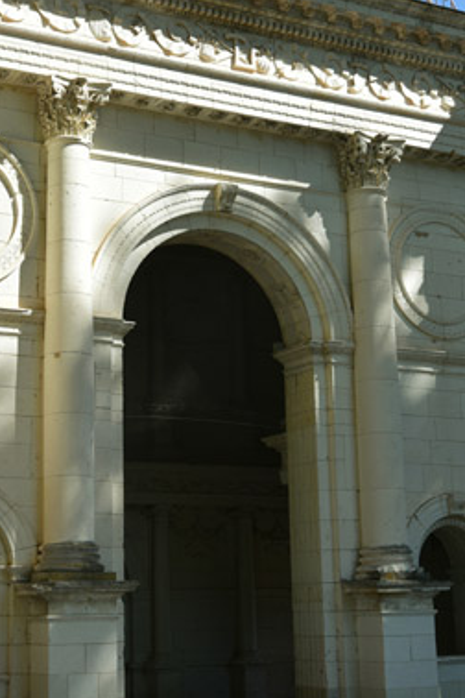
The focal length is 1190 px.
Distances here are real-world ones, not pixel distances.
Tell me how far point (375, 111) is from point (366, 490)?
6.03 metres

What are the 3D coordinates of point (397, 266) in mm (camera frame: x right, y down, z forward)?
(2643, -1318, 19238)

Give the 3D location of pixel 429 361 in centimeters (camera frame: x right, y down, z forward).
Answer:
(313, 19, 1920)

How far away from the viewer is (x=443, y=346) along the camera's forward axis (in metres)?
19.5

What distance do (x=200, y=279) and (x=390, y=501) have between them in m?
8.72

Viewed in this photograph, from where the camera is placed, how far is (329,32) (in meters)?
18.6

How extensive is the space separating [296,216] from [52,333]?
4.67 m

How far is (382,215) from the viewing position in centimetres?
1878

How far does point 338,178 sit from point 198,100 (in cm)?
283

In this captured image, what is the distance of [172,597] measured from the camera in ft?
75.6

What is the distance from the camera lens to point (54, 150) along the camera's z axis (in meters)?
16.3

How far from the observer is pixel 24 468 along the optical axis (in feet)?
51.2

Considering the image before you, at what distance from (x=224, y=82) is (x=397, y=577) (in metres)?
7.65

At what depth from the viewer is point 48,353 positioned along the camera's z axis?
15788 mm

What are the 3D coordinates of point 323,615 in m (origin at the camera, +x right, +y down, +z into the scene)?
(1.32, 3.86, 17.43)

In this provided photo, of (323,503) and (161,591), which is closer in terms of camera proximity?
(323,503)

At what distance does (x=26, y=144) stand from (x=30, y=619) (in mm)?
6393

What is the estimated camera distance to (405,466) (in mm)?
18437

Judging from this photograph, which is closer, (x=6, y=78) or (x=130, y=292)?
(x=6, y=78)

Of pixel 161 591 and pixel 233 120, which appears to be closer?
pixel 233 120

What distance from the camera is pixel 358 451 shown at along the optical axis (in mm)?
17998
